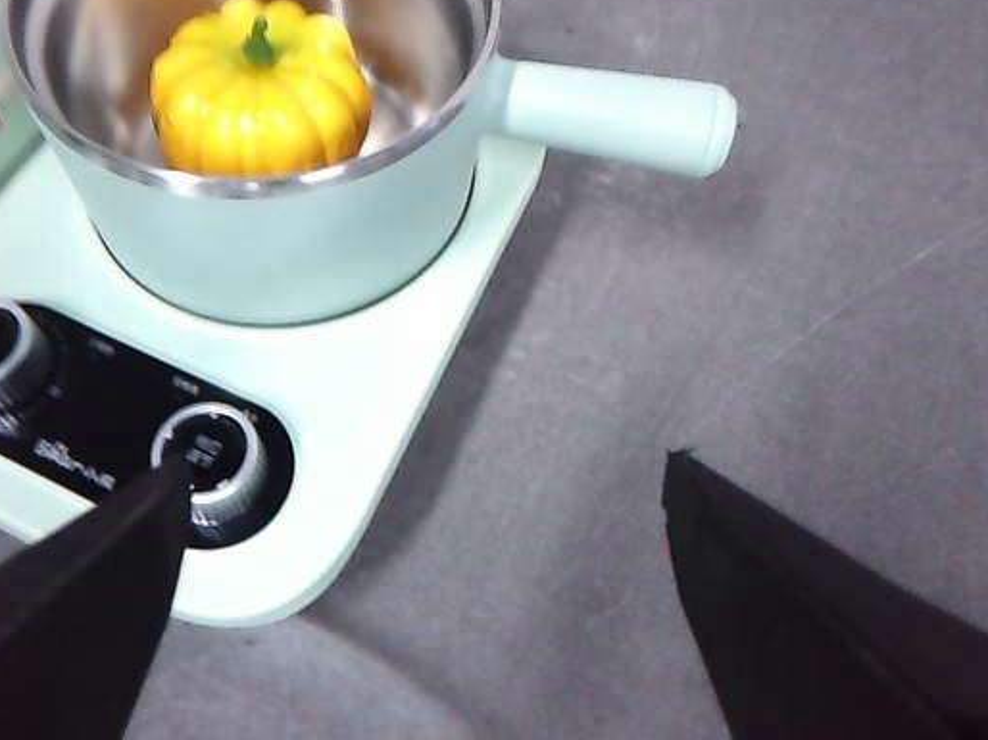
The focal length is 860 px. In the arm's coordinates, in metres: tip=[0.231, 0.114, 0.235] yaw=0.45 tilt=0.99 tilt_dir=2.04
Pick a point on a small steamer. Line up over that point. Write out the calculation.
Small steamer: pixel (285, 229)
Going straight down, the gripper lands at: (437, 722)
Offset right in the picture ~ -0.046 m
Offset up in the picture ~ 0.114 m
Picture right, in the arm's axes = (cos(yaw), sin(yaw)) = (cos(0.45), sin(0.45)) = (0.900, 0.435)
Picture up, in the arm's axes = (-sin(yaw), cos(yaw)) = (-0.435, 0.900)
Move = offset right * picture right + offset up * picture up = -0.046 * (0.900, 0.435) + 0.114 * (-0.435, 0.900) = (-0.091, 0.083) m
New position = tip + move = (0.231, 0.114) + (-0.091, 0.083) = (0.140, 0.197) m
Length of the move = sqrt((-0.091)**2 + 0.083**2) = 0.123 m
Lined up already (within 0.02 m)? 0.123 >= 0.02, so no
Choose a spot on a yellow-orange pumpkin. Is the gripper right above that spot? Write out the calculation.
Yellow-orange pumpkin: pixel (260, 87)
Going straight down, the gripper lands at: (437, 722)
Offset right in the picture ~ -0.062 m
Offset up in the picture ~ 0.181 m
Picture right, in the arm's axes = (cos(yaw), sin(yaw)) = (cos(0.45), sin(0.45)) = (0.900, 0.435)
Picture up, in the arm's axes = (-sin(yaw), cos(yaw)) = (-0.435, 0.900)
Move = offset right * picture right + offset up * picture up = -0.062 * (0.900, 0.435) + 0.181 * (-0.435, 0.900) = (-0.135, 0.136) m
New position = tip + move = (0.231, 0.114) + (-0.135, 0.136) = (0.096, 0.250) m
Length of the move = sqrt((-0.135)**2 + 0.136**2) = 0.192 m
Lined up (within 0.02 m)? 0.192 >= 0.02, so no
